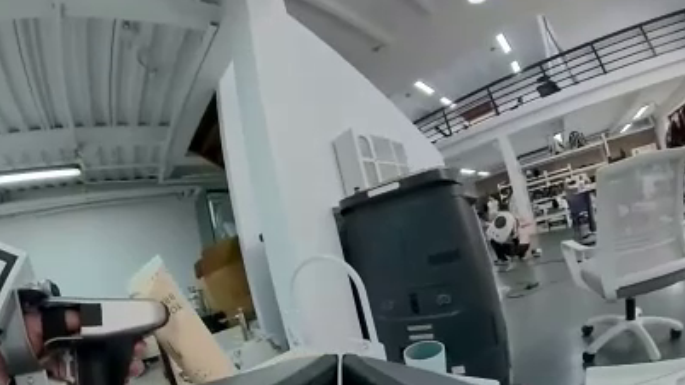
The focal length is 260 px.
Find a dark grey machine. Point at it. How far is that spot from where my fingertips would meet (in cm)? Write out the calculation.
Where the fingertips would meet: pixel (326, 352), depth ≈ 10.7 cm
Dark grey machine: pixel (413, 239), depth ≈ 94.0 cm
Ahead = object depth − fingertip depth = 94.0 − 10.7 = 83.3 cm
Right of the fingertips ≈ 27.2 cm
Down from the fingertips ≈ -2.5 cm
Distance = √(ahead² + right² + down²) = √(83.3² + 27.2² + (-2.5)²) = 87.7 cm
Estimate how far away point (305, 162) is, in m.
1.007
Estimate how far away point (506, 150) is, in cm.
470.6
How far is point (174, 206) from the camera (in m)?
3.608
